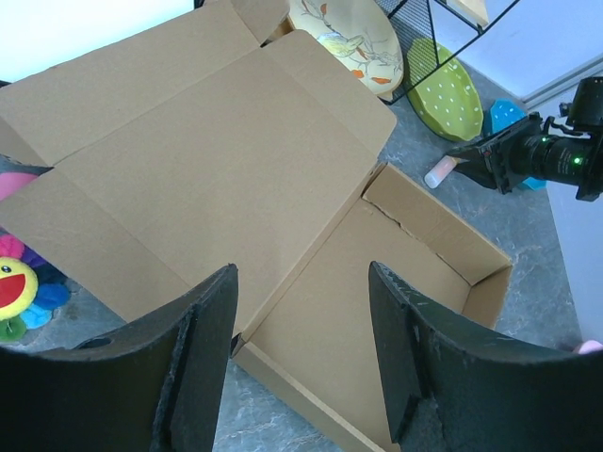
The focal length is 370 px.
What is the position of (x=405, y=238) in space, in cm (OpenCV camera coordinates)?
(12.3, 1.4, 46.2)

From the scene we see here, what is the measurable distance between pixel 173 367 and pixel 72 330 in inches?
9.26

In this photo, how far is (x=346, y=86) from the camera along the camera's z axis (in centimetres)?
41.7

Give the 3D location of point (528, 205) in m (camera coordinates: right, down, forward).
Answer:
(0.430, -0.042, 0.712)

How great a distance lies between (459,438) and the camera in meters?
0.066

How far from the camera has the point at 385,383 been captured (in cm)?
12.0

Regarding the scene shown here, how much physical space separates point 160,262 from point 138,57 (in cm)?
18.3

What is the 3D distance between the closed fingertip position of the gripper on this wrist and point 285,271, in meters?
0.162

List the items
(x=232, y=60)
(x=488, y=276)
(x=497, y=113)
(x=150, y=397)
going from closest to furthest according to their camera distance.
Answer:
(x=150, y=397) → (x=232, y=60) → (x=488, y=276) → (x=497, y=113)

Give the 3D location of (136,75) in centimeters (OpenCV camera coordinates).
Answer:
(-14.5, -12.9, 31.1)

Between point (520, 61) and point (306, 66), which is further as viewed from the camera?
point (520, 61)

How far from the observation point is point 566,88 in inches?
32.36

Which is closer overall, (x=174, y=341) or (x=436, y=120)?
(x=174, y=341)

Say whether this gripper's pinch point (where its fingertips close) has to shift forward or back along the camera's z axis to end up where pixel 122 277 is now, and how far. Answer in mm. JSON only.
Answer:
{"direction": "forward", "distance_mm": 98}

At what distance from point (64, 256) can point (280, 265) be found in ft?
0.504

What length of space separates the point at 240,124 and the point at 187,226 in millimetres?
118

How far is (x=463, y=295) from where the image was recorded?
457mm

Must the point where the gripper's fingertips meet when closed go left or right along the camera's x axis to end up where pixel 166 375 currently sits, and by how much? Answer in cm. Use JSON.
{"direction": "left", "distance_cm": 2.7}

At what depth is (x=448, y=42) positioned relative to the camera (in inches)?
28.85

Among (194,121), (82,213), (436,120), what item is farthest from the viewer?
(436,120)

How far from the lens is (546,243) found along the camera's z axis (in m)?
0.713

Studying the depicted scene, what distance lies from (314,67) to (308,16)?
0.107m

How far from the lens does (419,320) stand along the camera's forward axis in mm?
90

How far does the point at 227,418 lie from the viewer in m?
0.304

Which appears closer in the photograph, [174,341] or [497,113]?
[174,341]

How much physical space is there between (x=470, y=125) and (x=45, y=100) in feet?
2.027

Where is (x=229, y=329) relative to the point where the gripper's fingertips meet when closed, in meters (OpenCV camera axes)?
(-0.026, 0.018, -0.017)
